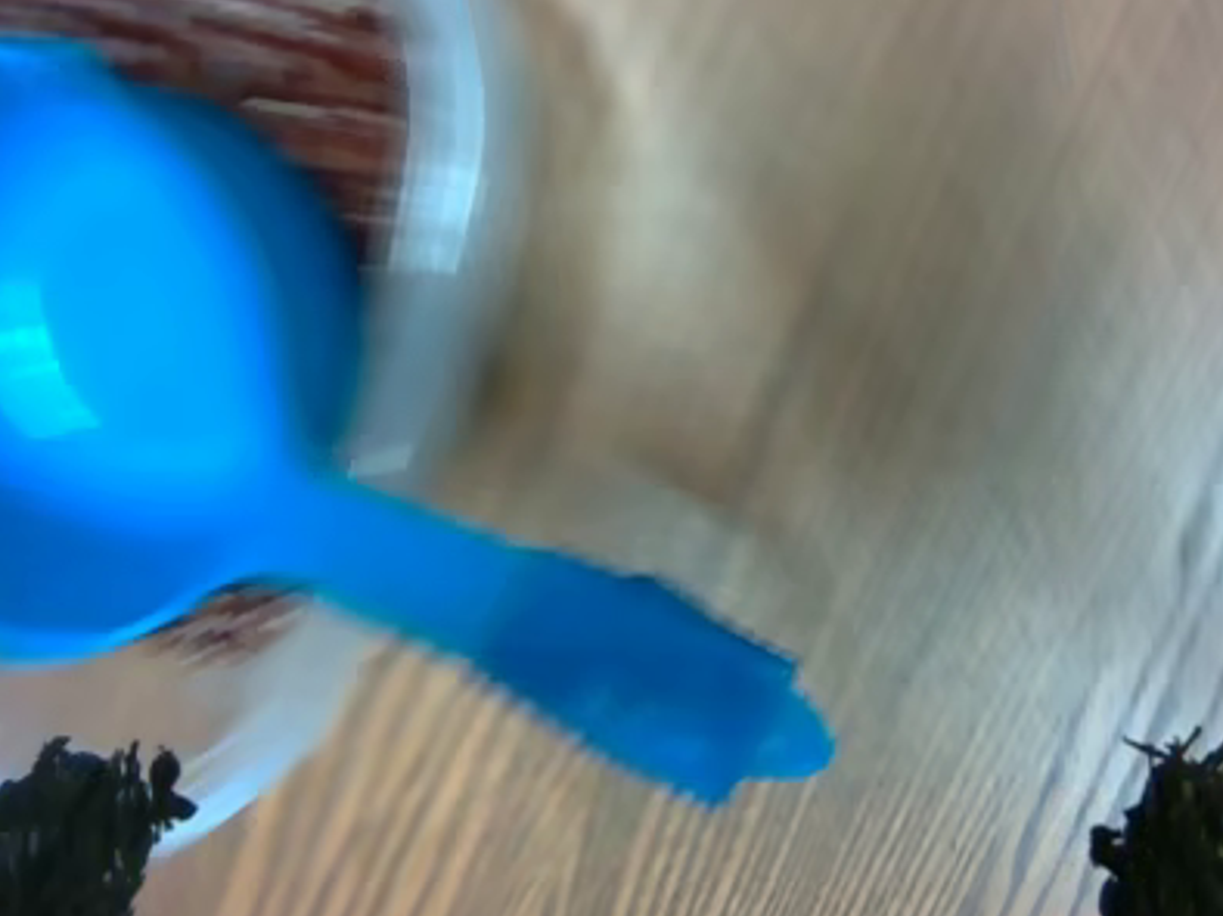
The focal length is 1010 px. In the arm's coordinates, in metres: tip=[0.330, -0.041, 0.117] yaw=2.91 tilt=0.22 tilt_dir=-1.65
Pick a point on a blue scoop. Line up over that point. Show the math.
Blue scoop: pixel (23, 296)
Where the gripper would land: (657, 635)
Gap right in the image ≈ -0.117 m
Gap up in the image ≈ 0.041 m
Image right, in the arm's axes = (cos(yaw), sin(yaw)) = (cos(2.91), sin(2.91)) = (-0.973, 0.230)
Image up, in the arm's axes = (-sin(yaw), cos(yaw)) = (-0.230, -0.973)
Move = gap right * image right + gap up * image up = -0.117 * (-0.973, 0.230) + 0.041 * (-0.230, -0.973) = (0.104, -0.067) m
Target = tip + move = (0.330, -0.041) + (0.104, -0.067) = (0.434, -0.108) m
Distance to move = sqrt(0.104^2 + (-0.067)^2) = 0.124 m
Lined up already (within 0.02 m)? 0.124 >= 0.02, so no
